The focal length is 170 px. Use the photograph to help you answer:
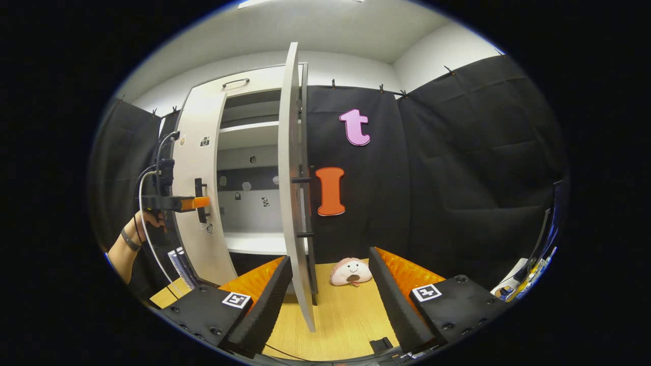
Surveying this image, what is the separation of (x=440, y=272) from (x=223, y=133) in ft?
4.31

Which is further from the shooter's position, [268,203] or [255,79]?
[268,203]

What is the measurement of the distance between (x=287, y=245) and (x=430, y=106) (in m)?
1.12

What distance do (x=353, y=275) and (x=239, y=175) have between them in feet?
2.67

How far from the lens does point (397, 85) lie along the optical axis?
43.48 inches

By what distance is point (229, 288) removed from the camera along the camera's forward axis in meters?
0.07

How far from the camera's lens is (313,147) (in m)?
0.98

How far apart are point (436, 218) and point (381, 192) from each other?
39.9 centimetres

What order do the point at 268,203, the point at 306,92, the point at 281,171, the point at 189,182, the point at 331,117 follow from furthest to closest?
the point at 331,117, the point at 268,203, the point at 306,92, the point at 189,182, the point at 281,171

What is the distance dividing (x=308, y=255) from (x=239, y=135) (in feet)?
1.77

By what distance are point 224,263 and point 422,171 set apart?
1.11 m

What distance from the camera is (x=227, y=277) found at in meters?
0.39

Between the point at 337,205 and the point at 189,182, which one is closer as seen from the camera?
the point at 189,182

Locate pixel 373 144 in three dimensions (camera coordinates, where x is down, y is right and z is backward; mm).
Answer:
(-319, 308, -1002)

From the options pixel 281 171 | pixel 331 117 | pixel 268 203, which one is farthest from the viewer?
pixel 331 117

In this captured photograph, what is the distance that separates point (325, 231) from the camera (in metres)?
0.99

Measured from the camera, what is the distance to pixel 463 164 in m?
0.61

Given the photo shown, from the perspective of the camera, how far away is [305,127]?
0.47 metres

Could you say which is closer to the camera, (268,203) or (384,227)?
(268,203)

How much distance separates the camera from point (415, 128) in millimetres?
910

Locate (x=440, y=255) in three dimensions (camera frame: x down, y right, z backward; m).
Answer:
(0.457, 0.668, -0.701)

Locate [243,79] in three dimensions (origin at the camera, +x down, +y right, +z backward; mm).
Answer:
(-458, -312, -422)

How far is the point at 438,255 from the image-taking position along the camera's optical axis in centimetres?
71.5
